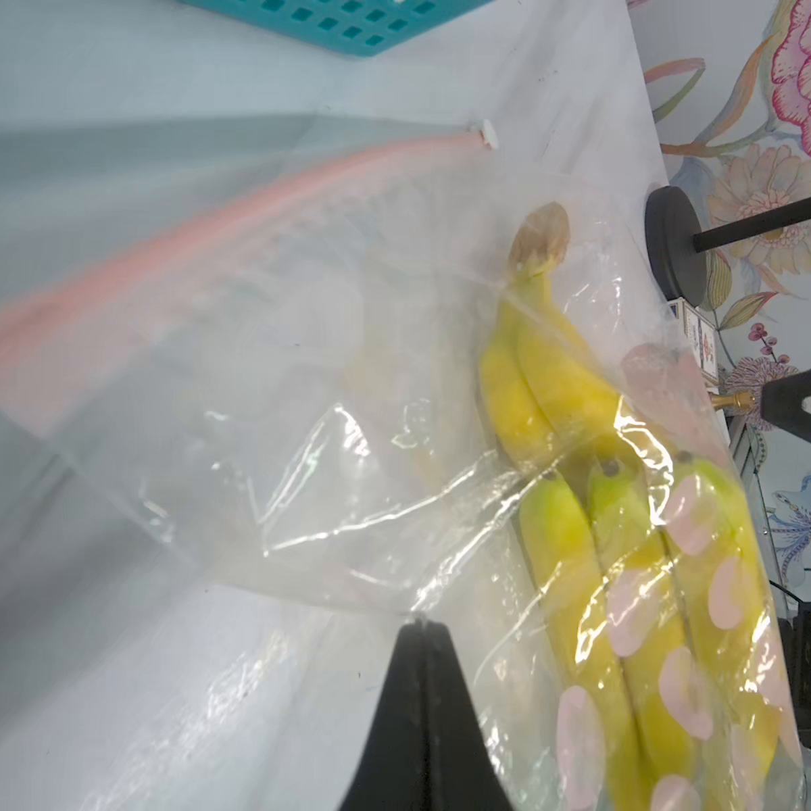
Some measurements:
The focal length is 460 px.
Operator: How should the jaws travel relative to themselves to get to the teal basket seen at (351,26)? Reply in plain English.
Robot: 0.026 m to the left, 0.124 m up and 0.138 m forward in the gripper frame.
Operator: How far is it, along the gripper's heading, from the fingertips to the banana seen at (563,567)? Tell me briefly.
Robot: 0.078 m in the pointing direction.
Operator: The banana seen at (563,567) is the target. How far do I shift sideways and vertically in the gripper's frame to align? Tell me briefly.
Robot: You'd move 0.058 m to the right and 0.059 m down.
